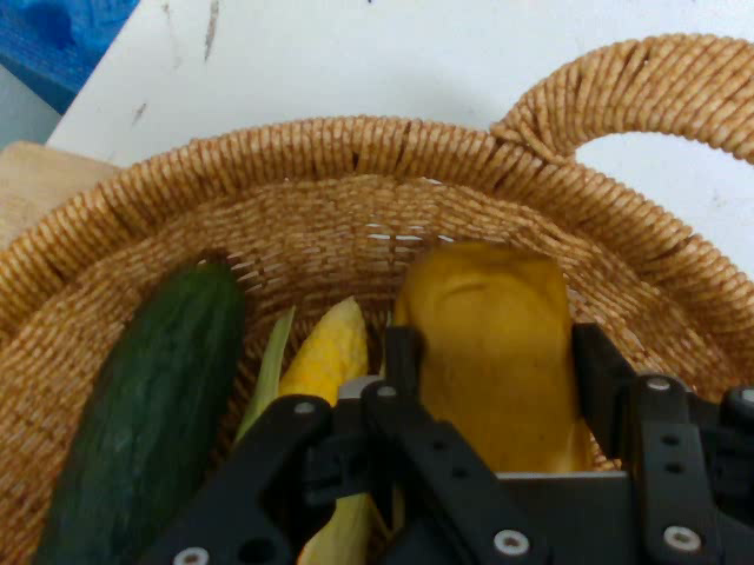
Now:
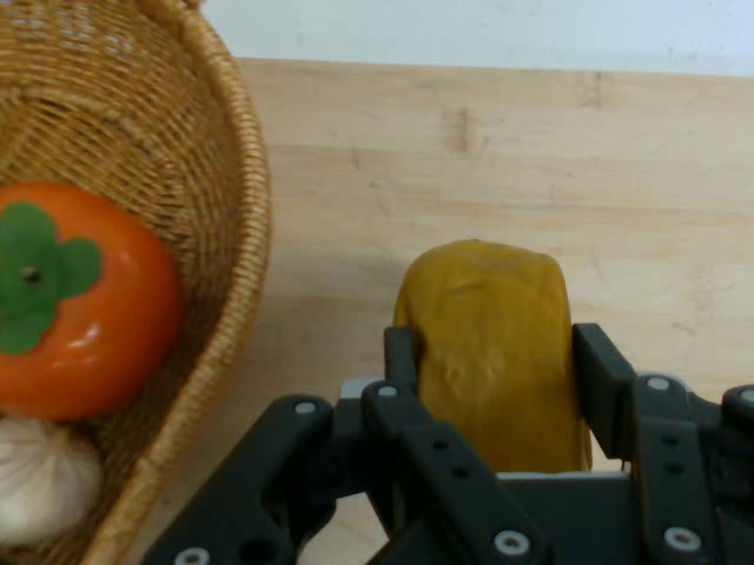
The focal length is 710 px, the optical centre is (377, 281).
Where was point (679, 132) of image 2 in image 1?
out of view
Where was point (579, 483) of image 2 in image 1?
on the gripper
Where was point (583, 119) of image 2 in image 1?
out of view
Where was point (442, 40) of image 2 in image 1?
out of view
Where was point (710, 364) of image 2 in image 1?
out of view
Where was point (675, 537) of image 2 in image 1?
on the gripper
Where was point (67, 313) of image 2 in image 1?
out of view
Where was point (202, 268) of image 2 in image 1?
out of view
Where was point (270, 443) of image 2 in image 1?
on the gripper
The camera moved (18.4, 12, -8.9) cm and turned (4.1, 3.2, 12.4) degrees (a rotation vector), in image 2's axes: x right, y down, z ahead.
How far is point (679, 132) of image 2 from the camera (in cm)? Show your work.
Match in image 1: out of view, so can't triangulate
Estimated depth ≈ 34.3 cm
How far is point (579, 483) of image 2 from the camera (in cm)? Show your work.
Match in image 1: it moves with the camera, so can't triangulate
Estimated depth ≈ 11.6 cm
